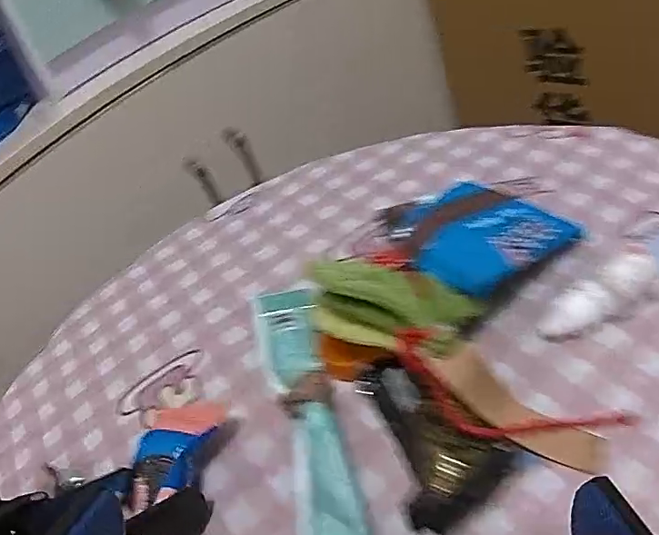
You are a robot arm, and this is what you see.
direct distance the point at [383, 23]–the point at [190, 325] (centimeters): 73.1
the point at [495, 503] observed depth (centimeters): 18.3
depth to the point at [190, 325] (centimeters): 31.7
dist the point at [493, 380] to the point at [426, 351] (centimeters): 2.8
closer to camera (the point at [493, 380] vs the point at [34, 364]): point at [493, 380]
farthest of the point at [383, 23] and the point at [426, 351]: point at [383, 23]
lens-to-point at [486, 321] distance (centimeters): 25.0
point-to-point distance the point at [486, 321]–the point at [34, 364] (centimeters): 29.3
